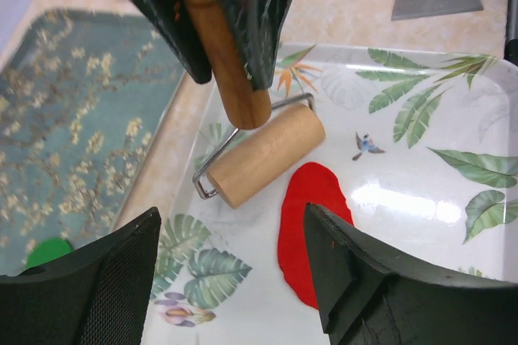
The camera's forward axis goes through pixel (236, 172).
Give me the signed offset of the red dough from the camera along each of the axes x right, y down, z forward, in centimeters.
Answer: (7.5, 1.2, 30.7)
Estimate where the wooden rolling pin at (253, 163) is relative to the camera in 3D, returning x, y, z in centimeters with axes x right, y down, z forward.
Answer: (1.2, -0.7, 22.9)
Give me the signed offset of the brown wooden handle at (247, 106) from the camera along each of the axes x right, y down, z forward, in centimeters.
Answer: (0.6, -3.9, 18.1)
